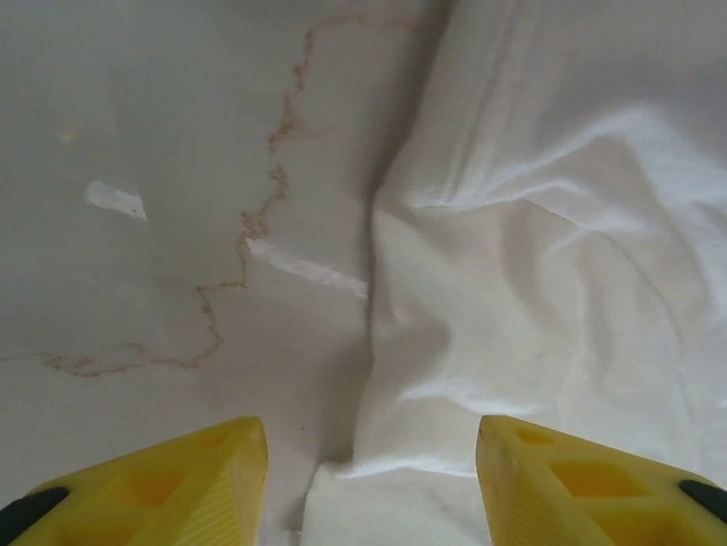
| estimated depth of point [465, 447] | 0.14m. |
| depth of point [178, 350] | 0.11m. |
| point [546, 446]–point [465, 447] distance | 0.08m. |
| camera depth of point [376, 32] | 0.08m. |
